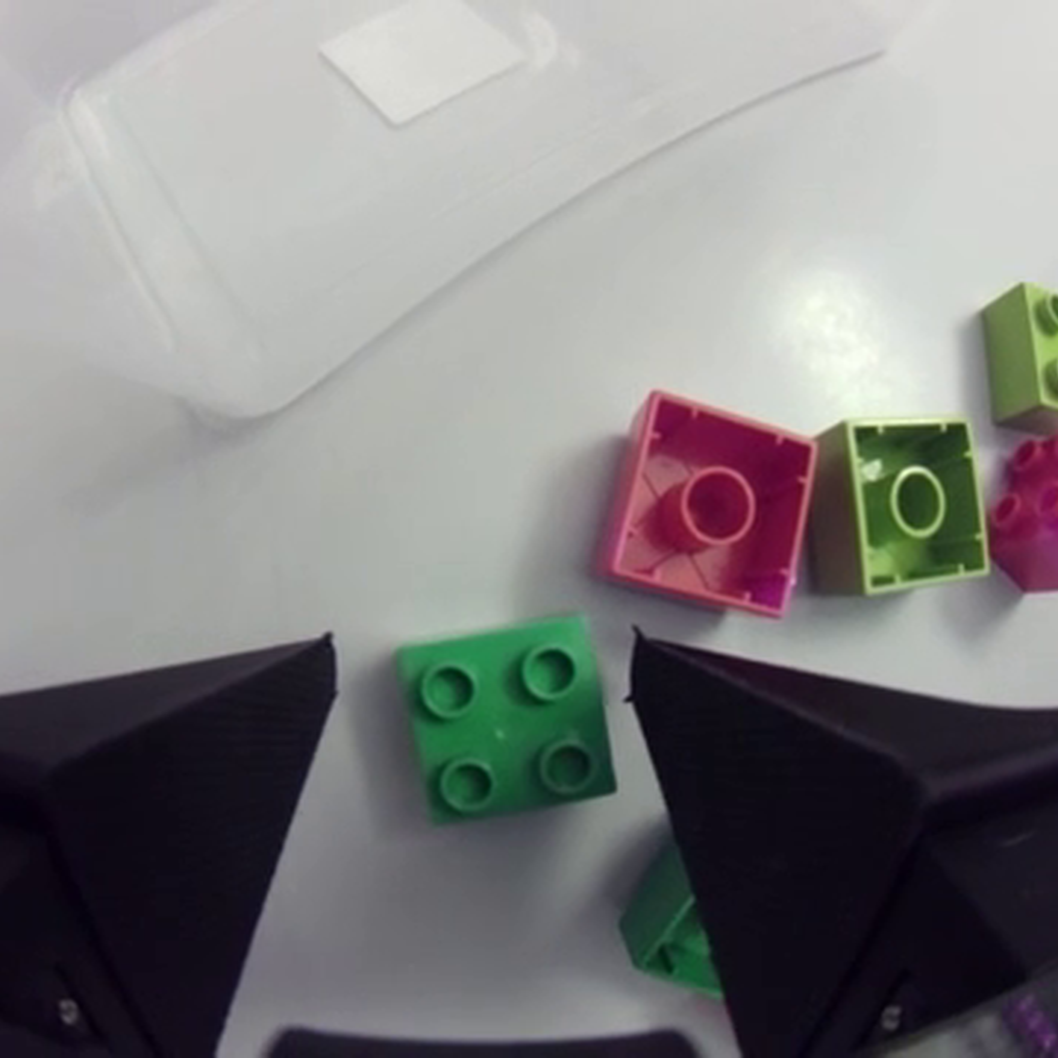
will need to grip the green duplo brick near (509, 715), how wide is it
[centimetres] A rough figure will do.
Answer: 3 centimetres
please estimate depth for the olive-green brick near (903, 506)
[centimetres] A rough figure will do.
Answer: 11 centimetres
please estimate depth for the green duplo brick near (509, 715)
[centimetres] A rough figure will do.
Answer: 10 centimetres
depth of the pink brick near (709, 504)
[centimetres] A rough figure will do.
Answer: 11 centimetres
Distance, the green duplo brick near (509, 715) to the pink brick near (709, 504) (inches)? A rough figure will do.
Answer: 2 inches
